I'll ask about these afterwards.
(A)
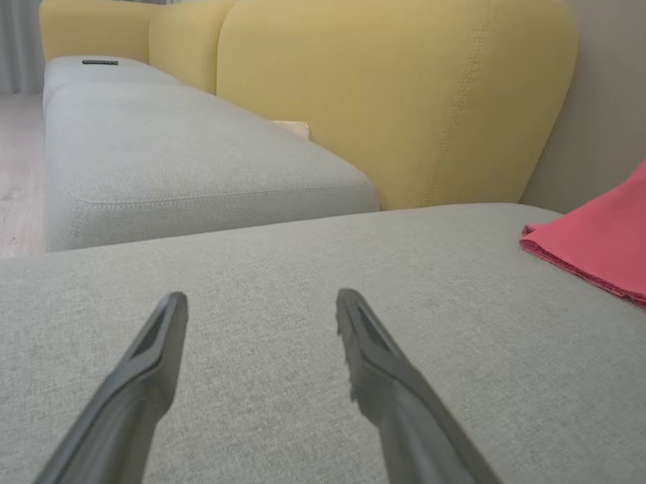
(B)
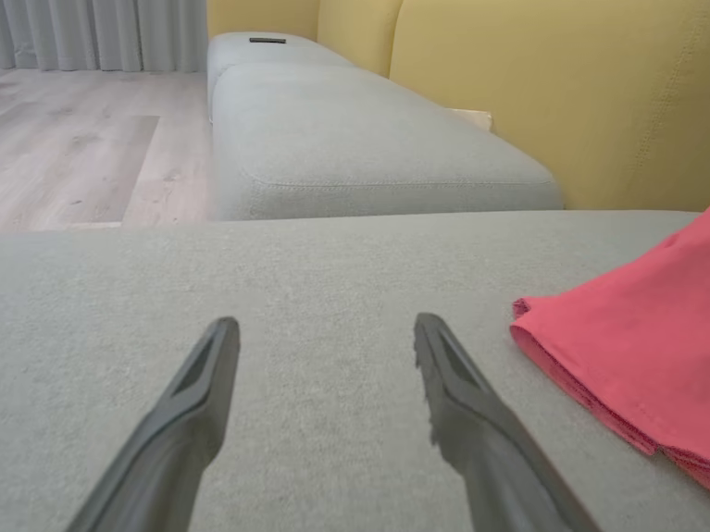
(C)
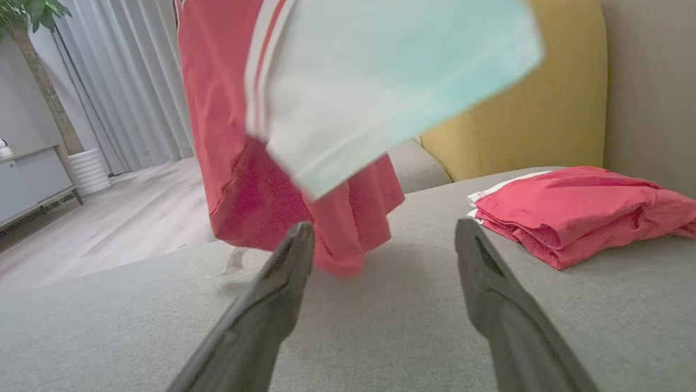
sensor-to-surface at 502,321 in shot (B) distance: 310 mm
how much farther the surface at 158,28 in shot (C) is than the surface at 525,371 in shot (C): 3526 mm
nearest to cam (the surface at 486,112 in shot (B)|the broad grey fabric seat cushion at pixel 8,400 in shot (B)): the broad grey fabric seat cushion at pixel 8,400 in shot (B)
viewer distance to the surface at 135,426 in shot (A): 63 mm
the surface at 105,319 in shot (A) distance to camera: 214 mm
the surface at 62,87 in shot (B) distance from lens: 2644 mm
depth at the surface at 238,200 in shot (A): 577 mm
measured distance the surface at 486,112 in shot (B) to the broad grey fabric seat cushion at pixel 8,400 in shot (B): 1063 mm
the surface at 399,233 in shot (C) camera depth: 406 mm
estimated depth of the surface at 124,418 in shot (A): 61 mm
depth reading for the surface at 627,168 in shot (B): 738 mm
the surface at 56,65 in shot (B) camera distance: 3147 mm
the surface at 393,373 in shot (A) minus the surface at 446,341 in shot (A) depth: -176 mm
